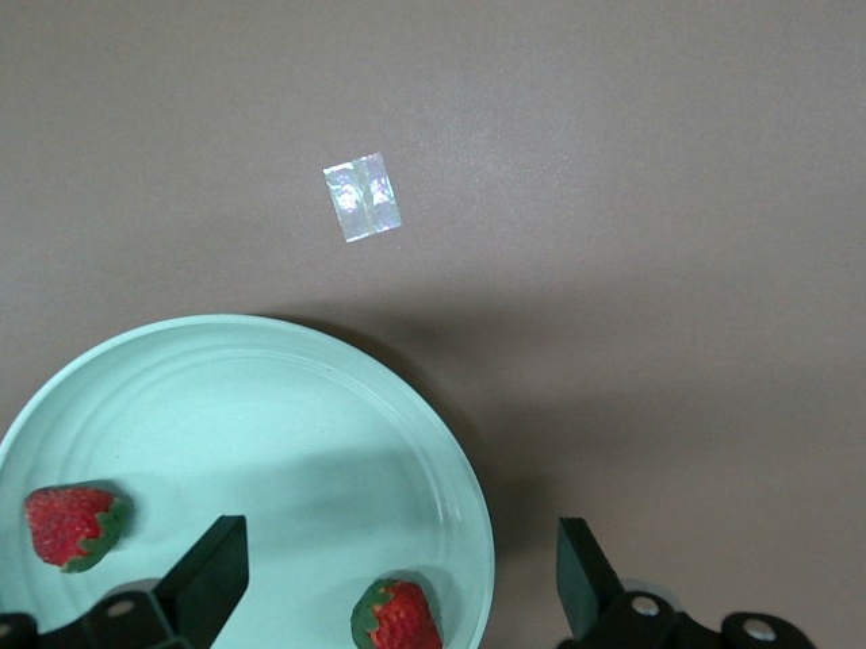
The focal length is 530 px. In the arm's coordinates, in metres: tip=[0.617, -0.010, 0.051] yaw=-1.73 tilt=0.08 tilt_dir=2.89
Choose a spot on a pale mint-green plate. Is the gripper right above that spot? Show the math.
Pale mint-green plate: at (263, 419)
Spot straight below the gripper: (413, 460)
Gap right in the picture ≈ -0.063 m
Gap up in the picture ≈ 0.017 m
Picture right, in the arm's axes = (cos(yaw), sin(yaw)) = (cos(-1.73), sin(-1.73)) = (-0.159, -0.987)
Picture up, in the arm's axes = (-sin(yaw), cos(yaw)) = (0.987, -0.159)
Move = gap right * picture right + gap up * picture up = -0.063 * (-0.159, -0.987) + 0.017 * (0.987, -0.159) = (0.027, 0.059) m
Goal = tip + move = (0.617, -0.010) + (0.027, 0.059) = (0.644, 0.049) m
Length of the move = sqrt(0.027^2 + 0.059^2) = 0.065 m
Lined up (within 0.02 m)? 0.065 >= 0.02, so no
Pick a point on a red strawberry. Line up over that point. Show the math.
Red strawberry: at (393, 618)
Spot straight below the gripper: (413, 460)
Gap right in the picture ≈ -0.009 m
Gap up in the picture ≈ -0.057 m
Picture right, in the arm's axes = (cos(yaw), sin(yaw)) = (cos(-1.73), sin(-1.73)) = (-0.159, -0.987)
Picture up, in the arm's axes = (-sin(yaw), cos(yaw)) = (0.987, -0.159)
Move = gap right * picture right + gap up * picture up = -0.009 * (-0.159, -0.987) + (-0.057) * (0.987, -0.159) = (-0.055, 0.018) m
Goal = tip + move = (0.617, -0.010) + (-0.055, 0.018) = (0.562, 0.008) m
Length of the move = sqrt((-0.055)^2 + 0.018^2) = 0.058 m
Already lined up (within 0.02 m)? 0.058 >= 0.02, so no
